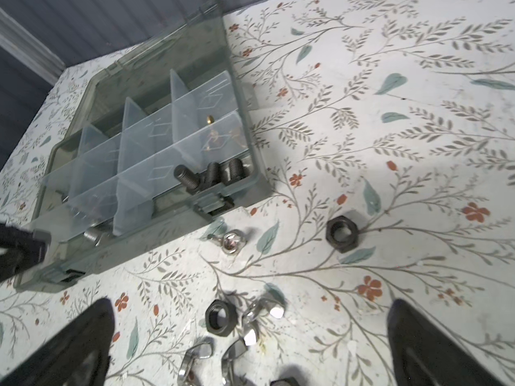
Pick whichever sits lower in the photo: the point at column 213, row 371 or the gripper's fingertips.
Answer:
the point at column 213, row 371
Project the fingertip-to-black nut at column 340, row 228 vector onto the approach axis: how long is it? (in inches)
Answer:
4.7
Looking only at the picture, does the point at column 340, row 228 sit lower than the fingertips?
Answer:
no
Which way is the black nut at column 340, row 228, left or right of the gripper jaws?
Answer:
right
